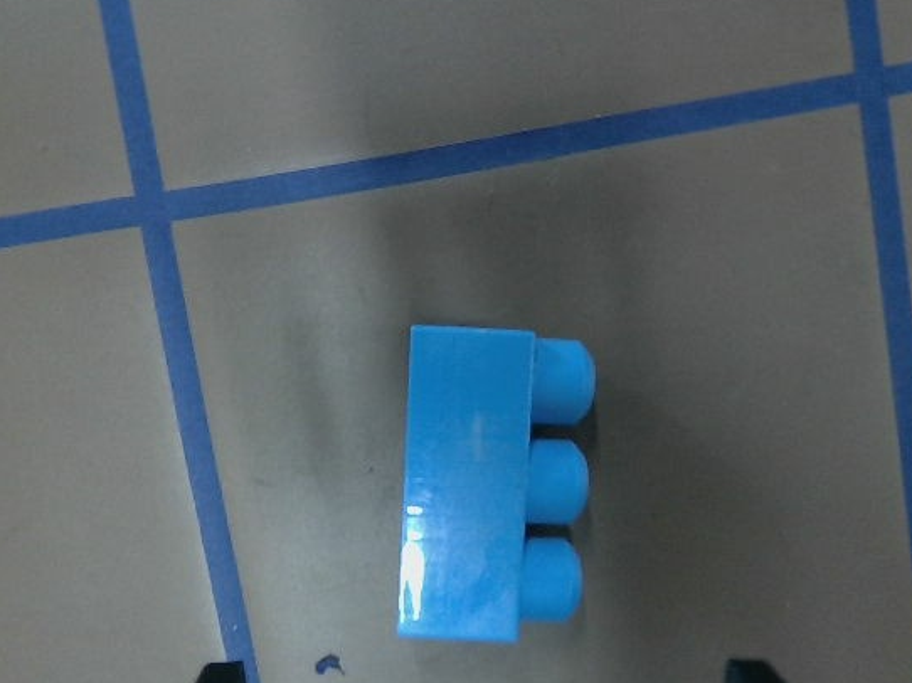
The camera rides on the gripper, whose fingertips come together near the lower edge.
Would the tool's pointing direction hit within 5 cm of the blue block? (yes/no)
yes
Estimate how far from the lens the blue block is.
The blue block sits 22.7 cm from the camera.
